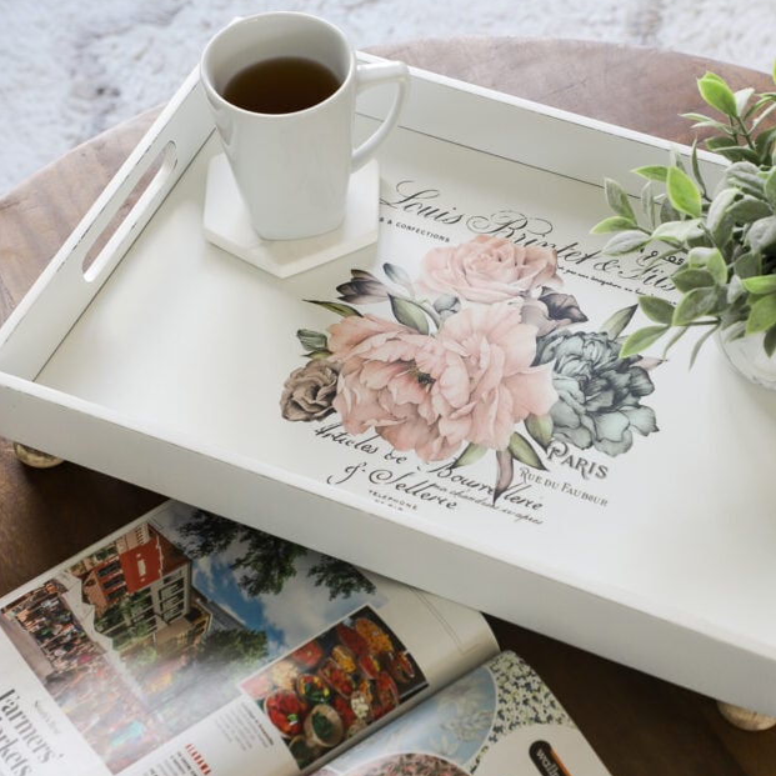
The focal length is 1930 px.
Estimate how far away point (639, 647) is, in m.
0.948
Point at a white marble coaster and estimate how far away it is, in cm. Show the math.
Pixel: (296, 250)
Opposite edges: (204, 221), (376, 225)
Span in pixels = sqrt((376 - 204)**2 + (225 - 221)**2) = 172 px
Real span ~ 9.7 cm
Depth = focal length * real span / span in pixels = 1930 * 9.7 / 172 = 108.8 cm
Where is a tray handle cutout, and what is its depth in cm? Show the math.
Pixel: (130, 209)
Opposite edges: (85, 280), (174, 140)
Span in pixels = sqrt((174 - 85)**2 + (280 - 140)**2) = 166 px
Real span ~ 9.3 cm
Depth = focal length * real span / span in pixels = 1930 * 9.3 / 166 = 108.1 cm
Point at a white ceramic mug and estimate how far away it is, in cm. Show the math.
Pixel: (295, 139)
Opposite edges: (283, 10), (306, 236)
Span in pixels = sqrt((306 - 283)**2 + (236 - 10)**2) = 227 px
Real span ~ 12.4 cm
Depth = focal length * real span / span in pixels = 1930 * 12.4 / 227 = 105.4 cm
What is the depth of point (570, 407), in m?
1.030
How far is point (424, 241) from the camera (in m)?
1.099
